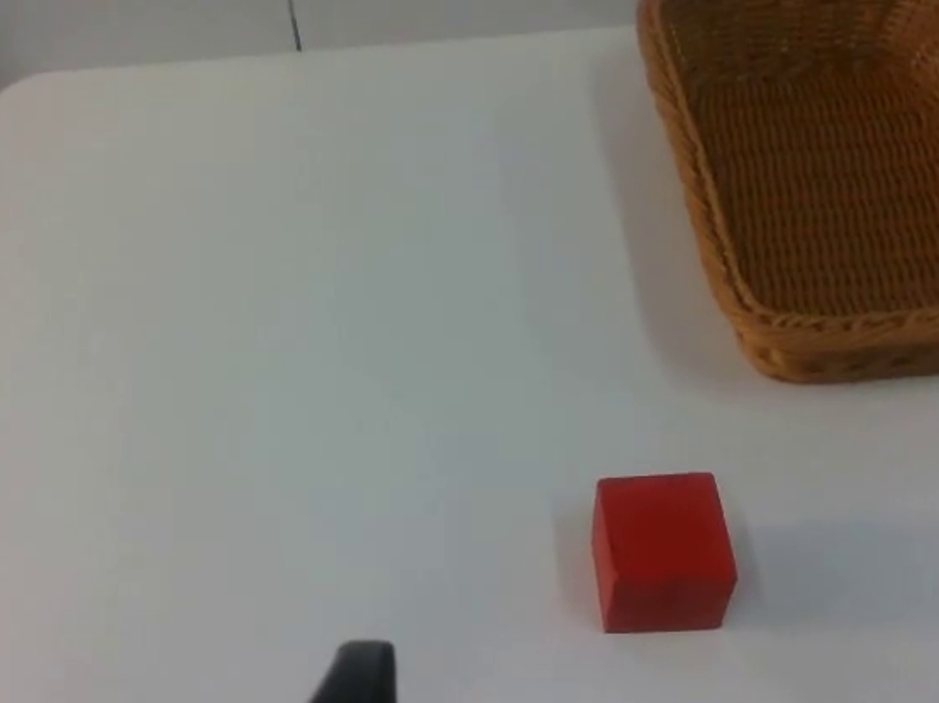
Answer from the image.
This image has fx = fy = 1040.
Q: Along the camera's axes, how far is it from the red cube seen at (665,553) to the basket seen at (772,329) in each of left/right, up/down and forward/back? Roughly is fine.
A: 58 millimetres to the right, 92 millimetres up, 49 millimetres forward
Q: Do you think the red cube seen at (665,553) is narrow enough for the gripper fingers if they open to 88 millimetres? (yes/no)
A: yes
